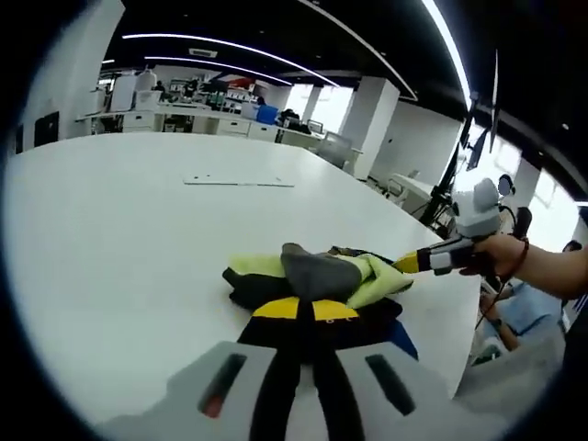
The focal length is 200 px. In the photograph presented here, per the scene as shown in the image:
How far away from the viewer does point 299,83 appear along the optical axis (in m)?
5.397

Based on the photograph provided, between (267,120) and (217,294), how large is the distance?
2.576 m

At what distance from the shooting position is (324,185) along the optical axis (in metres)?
0.623

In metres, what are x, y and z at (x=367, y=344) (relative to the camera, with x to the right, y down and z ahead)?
(0.027, 0.052, 0.064)

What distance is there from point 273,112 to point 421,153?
3527 mm

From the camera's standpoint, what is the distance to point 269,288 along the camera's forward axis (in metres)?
0.166

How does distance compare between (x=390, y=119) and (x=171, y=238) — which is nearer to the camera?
(x=171, y=238)

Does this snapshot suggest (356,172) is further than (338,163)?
Yes

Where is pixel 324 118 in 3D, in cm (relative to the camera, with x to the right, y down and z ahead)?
(63.8, -283.0, 504.3)

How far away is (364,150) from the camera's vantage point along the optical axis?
157.53 inches

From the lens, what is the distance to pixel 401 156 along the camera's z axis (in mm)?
4174

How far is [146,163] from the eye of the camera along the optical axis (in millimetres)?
381

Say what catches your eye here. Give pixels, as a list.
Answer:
- table (110,230)
- garment (318,280)

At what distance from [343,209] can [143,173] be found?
51.6 centimetres

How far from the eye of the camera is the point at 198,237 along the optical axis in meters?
0.251

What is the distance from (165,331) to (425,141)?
5040 millimetres

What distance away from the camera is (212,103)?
13.575ft

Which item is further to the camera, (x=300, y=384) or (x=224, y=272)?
(x=224, y=272)
